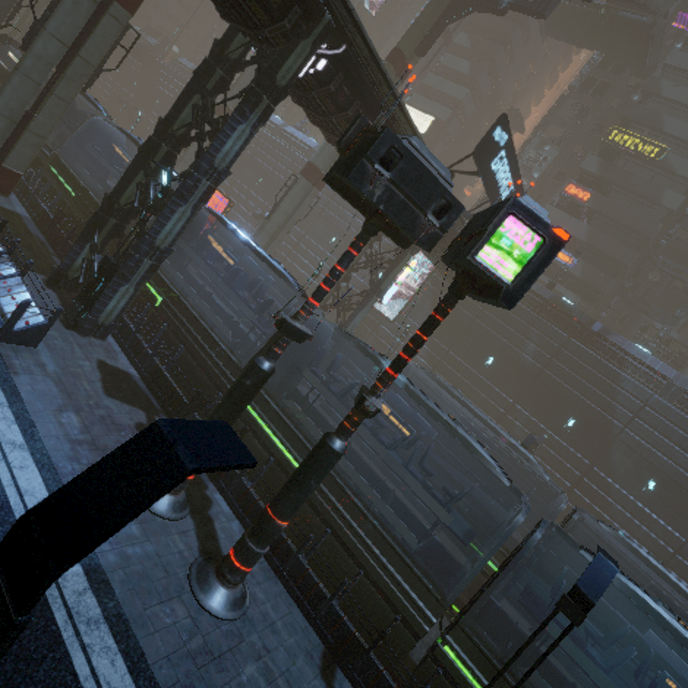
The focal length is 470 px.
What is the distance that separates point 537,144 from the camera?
4709 centimetres

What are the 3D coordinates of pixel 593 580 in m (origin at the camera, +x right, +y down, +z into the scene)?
(3.88, 3.63, 7.74)

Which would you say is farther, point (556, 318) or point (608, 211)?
point (608, 211)

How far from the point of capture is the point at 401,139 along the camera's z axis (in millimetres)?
8930

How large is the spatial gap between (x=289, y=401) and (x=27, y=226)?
13.3 m

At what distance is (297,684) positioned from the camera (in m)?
9.48

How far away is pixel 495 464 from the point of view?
40.2ft

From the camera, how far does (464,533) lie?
1281cm

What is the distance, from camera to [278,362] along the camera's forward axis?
15.0 m

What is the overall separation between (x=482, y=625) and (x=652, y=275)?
40.3 meters

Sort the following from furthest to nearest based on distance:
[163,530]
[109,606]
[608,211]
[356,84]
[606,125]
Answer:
1. [606,125]
2. [608,211]
3. [356,84]
4. [163,530]
5. [109,606]

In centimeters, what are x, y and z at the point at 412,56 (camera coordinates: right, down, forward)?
(447, -1890, 2903)

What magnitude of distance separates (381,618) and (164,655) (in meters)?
5.52

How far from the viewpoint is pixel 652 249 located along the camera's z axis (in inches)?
1680

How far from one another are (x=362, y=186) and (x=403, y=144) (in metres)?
1.14

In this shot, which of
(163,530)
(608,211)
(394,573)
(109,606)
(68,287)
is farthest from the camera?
(608,211)

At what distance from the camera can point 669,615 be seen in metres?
10.4

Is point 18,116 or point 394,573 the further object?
point 18,116

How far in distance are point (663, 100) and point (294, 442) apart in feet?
160

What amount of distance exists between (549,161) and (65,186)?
43.8 meters

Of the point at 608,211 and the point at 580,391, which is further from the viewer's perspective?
the point at 608,211

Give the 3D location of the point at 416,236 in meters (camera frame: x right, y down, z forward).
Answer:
(1.55, -2.33, 9.86)

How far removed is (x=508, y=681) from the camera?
34.2 ft
